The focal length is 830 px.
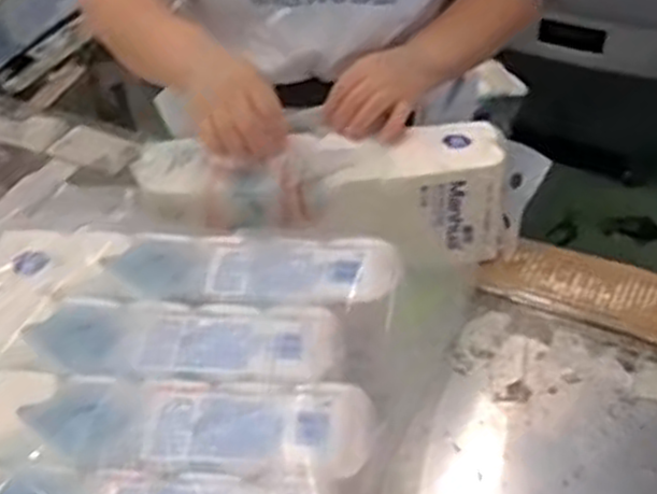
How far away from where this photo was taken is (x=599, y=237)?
2.219 metres

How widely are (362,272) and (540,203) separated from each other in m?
1.637

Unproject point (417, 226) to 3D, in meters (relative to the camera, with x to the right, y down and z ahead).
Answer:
(0.097, -0.018, 0.921)

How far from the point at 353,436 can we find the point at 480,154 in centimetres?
40.1

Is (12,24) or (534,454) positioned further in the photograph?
(12,24)

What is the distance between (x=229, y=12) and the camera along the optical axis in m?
1.009

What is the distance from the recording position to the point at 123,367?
0.695m

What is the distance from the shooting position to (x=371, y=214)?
3.014 ft

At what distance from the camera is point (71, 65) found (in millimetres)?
1386

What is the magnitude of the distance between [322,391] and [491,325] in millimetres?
299

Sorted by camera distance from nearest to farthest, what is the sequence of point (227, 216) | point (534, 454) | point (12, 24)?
point (534, 454)
point (227, 216)
point (12, 24)

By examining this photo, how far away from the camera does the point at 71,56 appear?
140.0 cm

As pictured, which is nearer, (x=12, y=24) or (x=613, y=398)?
(x=613, y=398)

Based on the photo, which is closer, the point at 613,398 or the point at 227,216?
the point at 613,398

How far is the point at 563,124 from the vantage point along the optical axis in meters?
2.553

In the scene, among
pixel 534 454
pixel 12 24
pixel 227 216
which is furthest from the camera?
pixel 12 24

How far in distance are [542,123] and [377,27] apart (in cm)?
166.5

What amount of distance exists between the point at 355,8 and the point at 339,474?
0.578 m

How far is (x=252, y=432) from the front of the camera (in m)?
0.630

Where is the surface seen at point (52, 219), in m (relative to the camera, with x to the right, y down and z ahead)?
(-0.316, -0.028, 0.969)

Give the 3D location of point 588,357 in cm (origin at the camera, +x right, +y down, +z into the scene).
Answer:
(26.8, 11.6, 85.3)

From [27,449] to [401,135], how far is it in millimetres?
512

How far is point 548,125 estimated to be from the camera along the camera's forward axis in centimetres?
254.9
